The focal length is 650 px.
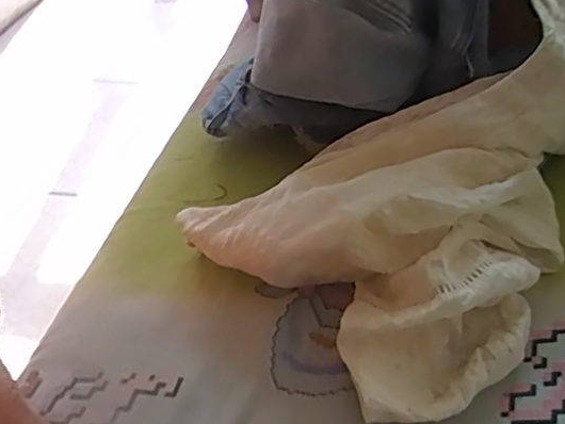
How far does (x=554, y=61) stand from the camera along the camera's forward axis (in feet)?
1.54

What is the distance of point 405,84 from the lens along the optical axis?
50.3 centimetres

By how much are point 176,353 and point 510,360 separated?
237 mm

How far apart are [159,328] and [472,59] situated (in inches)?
12.62

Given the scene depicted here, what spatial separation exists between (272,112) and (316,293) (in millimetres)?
178

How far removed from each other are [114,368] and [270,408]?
0.12m

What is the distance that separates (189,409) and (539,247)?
10.75 inches

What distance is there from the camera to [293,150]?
615 millimetres

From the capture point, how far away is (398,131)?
50.0cm

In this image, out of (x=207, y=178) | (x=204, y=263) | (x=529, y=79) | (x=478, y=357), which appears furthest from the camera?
(x=207, y=178)

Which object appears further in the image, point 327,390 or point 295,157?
point 295,157

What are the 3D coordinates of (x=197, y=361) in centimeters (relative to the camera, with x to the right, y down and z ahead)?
(-6.1, 10.8, 47.8)

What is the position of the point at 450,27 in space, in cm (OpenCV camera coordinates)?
(12.8, -14.1, 48.2)

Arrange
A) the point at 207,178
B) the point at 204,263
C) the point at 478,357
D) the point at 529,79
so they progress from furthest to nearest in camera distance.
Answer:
the point at 207,178 > the point at 204,263 > the point at 529,79 > the point at 478,357

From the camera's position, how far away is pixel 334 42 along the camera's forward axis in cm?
47.6

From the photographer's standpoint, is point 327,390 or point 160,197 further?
point 160,197

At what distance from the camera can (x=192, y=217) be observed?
0.52m

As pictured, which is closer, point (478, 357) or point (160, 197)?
point (478, 357)

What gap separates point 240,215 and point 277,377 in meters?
0.12

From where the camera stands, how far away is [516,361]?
424mm

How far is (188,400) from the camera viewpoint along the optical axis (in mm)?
460

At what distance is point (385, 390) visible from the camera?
40.4 centimetres

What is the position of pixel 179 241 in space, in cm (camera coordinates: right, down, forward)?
(-8.6, 2.4, 55.2)
